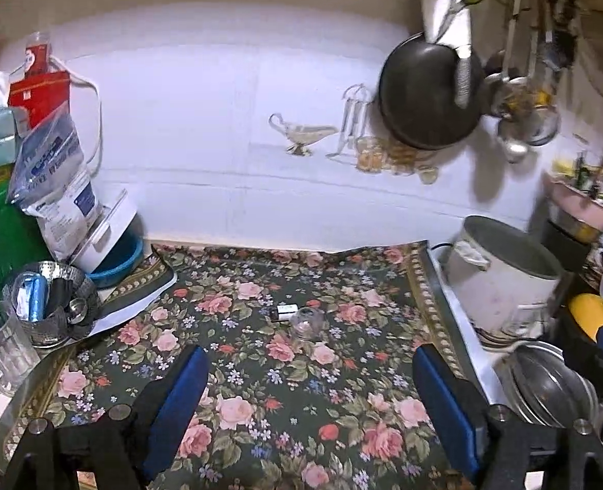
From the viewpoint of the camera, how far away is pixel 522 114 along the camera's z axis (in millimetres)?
460

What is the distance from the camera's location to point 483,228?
1.839ft

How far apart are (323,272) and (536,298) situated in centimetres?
44.4

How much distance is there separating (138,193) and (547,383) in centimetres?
86.3

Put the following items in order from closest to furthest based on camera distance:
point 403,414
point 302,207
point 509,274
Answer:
point 403,414 < point 509,274 < point 302,207

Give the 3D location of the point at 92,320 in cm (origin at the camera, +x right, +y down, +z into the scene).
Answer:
(-33.1, 11.2, 40.8)

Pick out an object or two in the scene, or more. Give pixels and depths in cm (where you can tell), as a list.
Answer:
- floral tablecloth (258, 397): 39.0 cm
- black pan (428, 90): 44.5 cm
- small clear plastic cup (308, 321)
- steel basket (53, 305): 37.8 cm
- white rice cooker pot (500, 279): 45.9 cm

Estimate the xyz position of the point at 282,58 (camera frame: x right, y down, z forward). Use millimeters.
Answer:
(-34, -320, 474)

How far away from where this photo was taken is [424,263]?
61.9 cm

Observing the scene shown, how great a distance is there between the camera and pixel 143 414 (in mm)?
69

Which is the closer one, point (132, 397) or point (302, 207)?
point (132, 397)

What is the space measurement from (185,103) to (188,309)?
0.367 meters

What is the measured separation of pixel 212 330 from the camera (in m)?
0.488

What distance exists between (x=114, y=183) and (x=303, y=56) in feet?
1.433

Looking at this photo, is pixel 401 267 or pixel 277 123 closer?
pixel 277 123

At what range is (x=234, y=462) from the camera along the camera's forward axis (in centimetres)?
30.0

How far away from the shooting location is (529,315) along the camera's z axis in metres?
0.461

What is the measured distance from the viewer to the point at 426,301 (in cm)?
57.2
